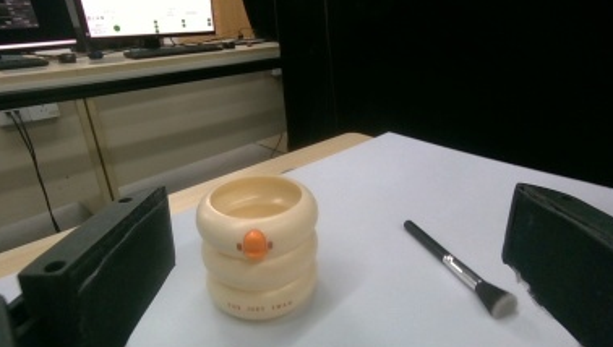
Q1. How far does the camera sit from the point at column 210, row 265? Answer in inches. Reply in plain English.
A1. The distance between the lens and the point at column 210, row 265 is 11.3 inches.

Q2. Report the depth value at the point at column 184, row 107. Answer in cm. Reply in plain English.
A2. The point at column 184, row 107 sits 155.2 centimeters from the camera.

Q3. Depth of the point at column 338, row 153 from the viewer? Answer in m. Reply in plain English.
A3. The distance between the lens and the point at column 338, row 153 is 0.640 meters.

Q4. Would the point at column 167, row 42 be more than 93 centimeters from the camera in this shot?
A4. Yes.

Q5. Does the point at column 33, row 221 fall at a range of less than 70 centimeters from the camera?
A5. No.

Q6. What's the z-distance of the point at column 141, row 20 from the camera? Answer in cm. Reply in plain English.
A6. The point at column 141, row 20 has a depth from the camera of 157.3 centimeters.

